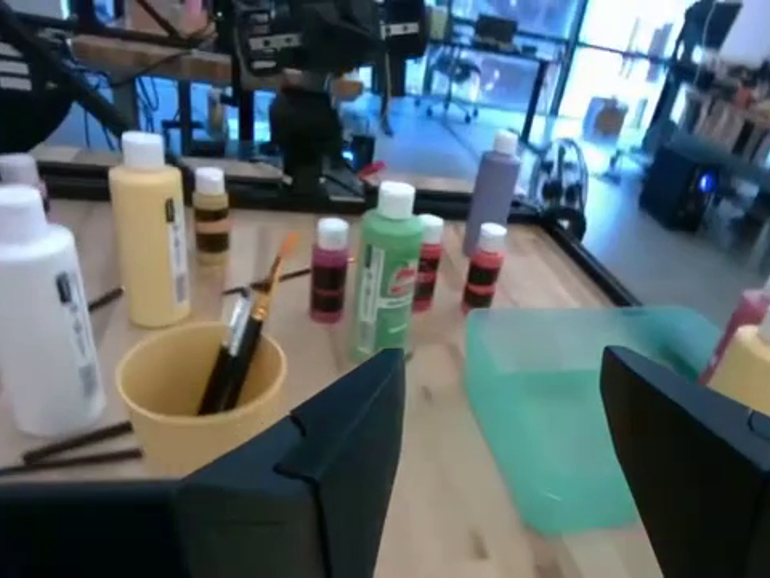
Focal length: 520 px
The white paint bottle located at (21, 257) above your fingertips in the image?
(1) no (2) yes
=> 2
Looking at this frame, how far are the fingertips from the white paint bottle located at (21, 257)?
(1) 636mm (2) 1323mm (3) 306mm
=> 3
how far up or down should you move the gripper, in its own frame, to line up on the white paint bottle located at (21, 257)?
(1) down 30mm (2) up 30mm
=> 1
